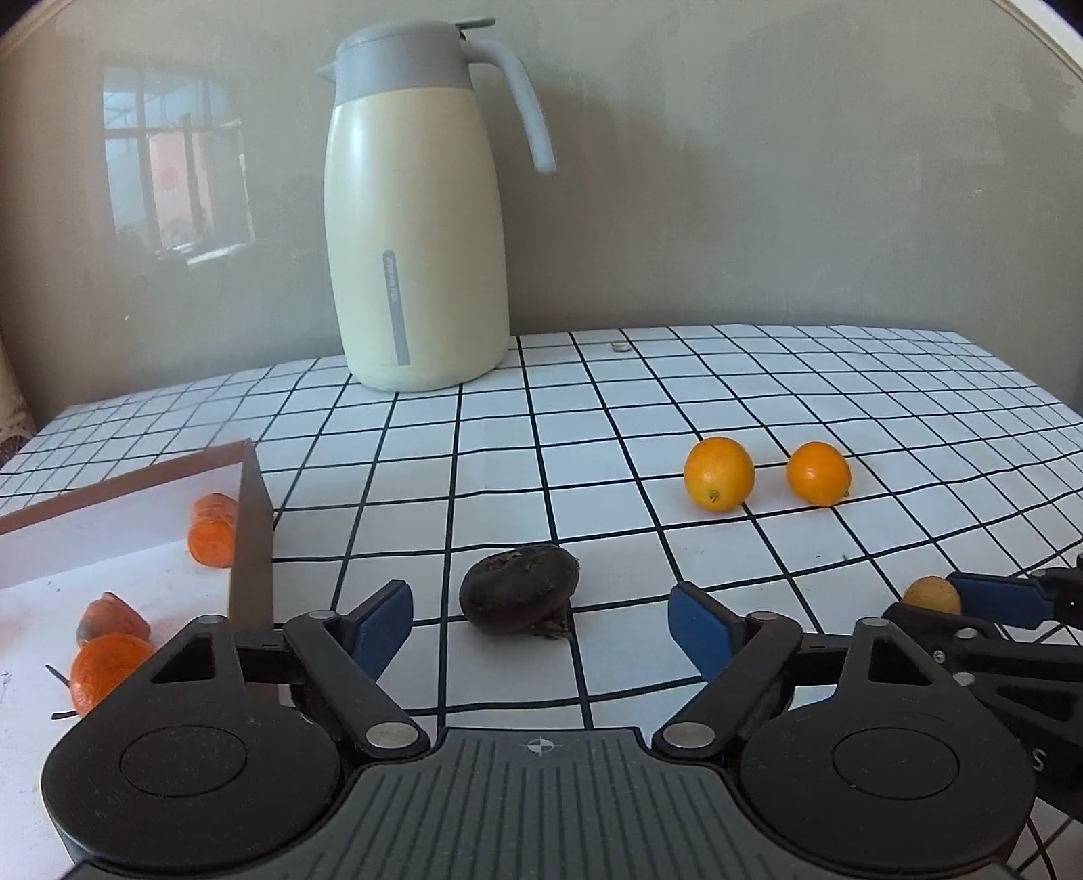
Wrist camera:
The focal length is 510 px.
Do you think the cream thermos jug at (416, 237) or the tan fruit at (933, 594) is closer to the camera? the tan fruit
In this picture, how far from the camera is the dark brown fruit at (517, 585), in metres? around 0.167 metres
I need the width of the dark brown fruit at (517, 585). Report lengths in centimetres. around 4.0 centimetres
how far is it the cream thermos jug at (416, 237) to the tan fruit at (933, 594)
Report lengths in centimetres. around 33.6 centimetres
